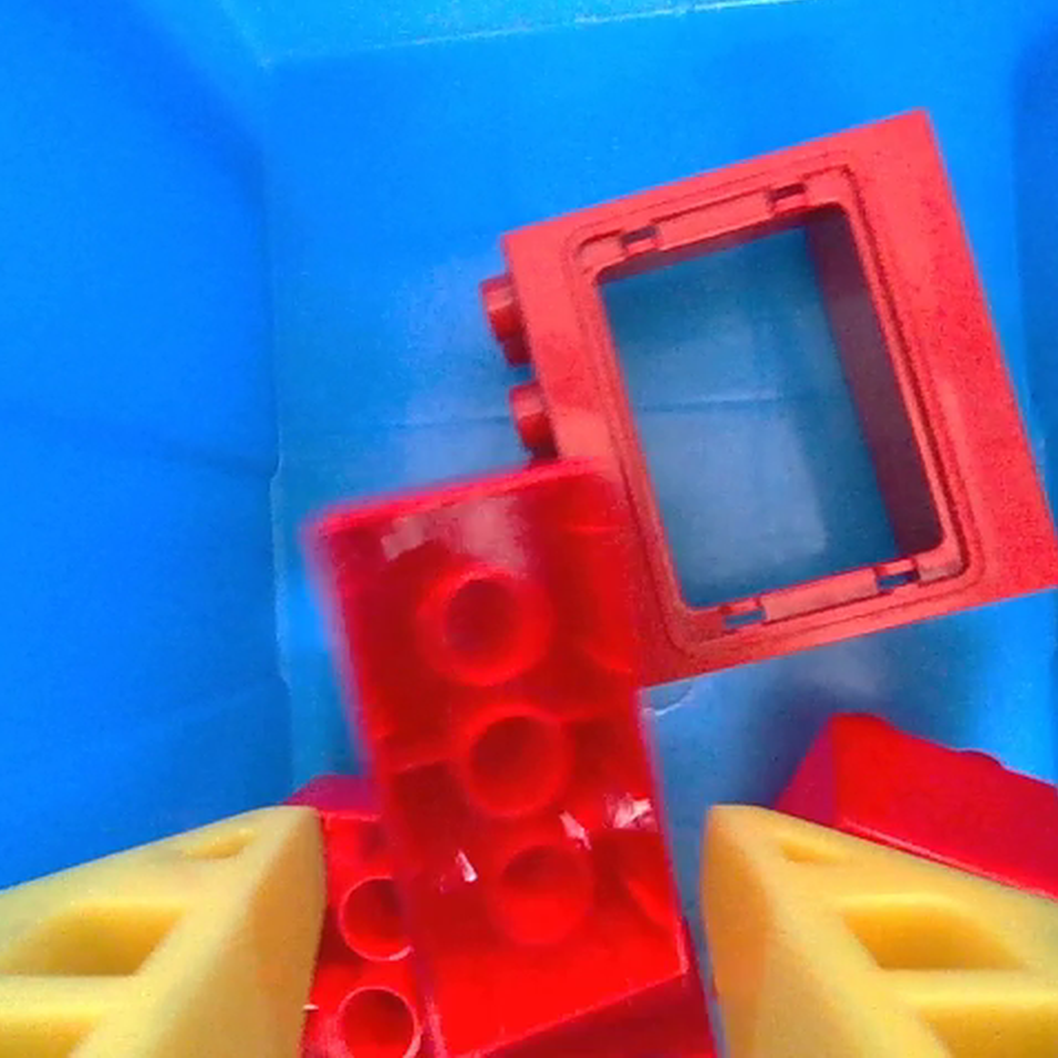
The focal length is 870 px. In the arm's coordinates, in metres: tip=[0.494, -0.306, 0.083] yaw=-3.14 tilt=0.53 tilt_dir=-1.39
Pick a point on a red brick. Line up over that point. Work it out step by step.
Red brick: at (496, 751)
Spot straight below the gripper: (512, 847)
Error right in the image ≈ -0.001 m
Error up in the image ≈ 0.011 m
Image right, in the arm's axes = (cos(yaw), sin(yaw)) = (cos(-3.14), sin(-3.14)) = (-1.000, -0.002)
Image up, in the arm's axes = (-sin(yaw), cos(yaw)) = (0.002, -1.000)
Move = error right · image right + error up · image up = -0.001 · (-1.000, -0.002) + 0.011 · (0.002, -1.000) = (0.001, -0.011) m
Goal = tip + move = (0.494, -0.306) + (0.001, -0.011) = (0.495, -0.317) m
Distance to move = √(0.001² + (-0.011)²) = 0.011 m
Lined up before the move (within 0.02 m)? 0.011 < 0.02, so yes
